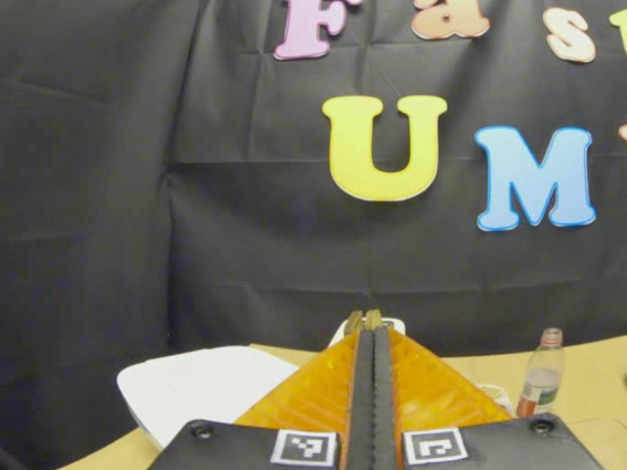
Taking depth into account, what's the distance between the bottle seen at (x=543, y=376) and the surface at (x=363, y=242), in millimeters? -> 647 millimeters
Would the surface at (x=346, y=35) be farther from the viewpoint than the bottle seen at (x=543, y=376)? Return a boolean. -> True
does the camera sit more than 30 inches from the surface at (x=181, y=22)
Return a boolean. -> True
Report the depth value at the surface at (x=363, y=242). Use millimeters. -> 991 millimeters
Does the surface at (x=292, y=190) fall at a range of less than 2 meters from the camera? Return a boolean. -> True
